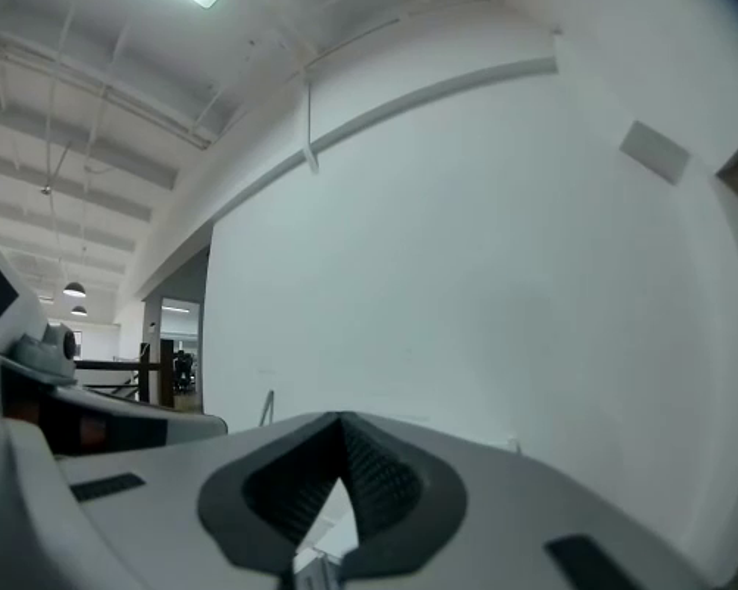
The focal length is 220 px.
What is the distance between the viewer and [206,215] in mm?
1463

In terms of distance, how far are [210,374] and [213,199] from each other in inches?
53.45

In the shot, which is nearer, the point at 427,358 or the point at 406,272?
the point at 427,358

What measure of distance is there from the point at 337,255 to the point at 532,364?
2.406 feet

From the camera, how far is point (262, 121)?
135.8 centimetres

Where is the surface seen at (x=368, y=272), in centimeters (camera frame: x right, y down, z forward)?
(-0.2, -7.8, 77.9)

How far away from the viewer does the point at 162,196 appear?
8.402 ft

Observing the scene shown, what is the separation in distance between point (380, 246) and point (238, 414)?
3.597ft

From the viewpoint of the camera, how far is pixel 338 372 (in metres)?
0.758

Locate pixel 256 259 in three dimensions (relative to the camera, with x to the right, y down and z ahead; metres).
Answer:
(-0.611, -0.196, 1.107)

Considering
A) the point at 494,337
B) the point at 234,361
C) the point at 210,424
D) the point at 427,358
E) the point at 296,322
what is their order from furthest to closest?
the point at 234,361, the point at 296,322, the point at 427,358, the point at 494,337, the point at 210,424

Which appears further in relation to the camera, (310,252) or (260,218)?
(260,218)

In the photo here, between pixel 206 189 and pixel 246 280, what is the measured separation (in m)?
1.293

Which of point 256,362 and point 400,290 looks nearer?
point 400,290

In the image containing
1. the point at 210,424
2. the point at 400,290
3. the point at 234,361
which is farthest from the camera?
the point at 234,361

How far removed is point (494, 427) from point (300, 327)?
75.3cm

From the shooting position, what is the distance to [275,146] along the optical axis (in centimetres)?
115.2

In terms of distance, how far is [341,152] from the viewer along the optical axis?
96.2 centimetres

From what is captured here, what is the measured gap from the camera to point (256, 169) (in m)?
1.198

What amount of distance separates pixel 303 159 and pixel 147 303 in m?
4.369

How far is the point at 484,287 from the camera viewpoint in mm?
601

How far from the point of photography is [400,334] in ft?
2.253

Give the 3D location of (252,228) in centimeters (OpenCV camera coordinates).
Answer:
(-69.3, -40.3, 118.6)
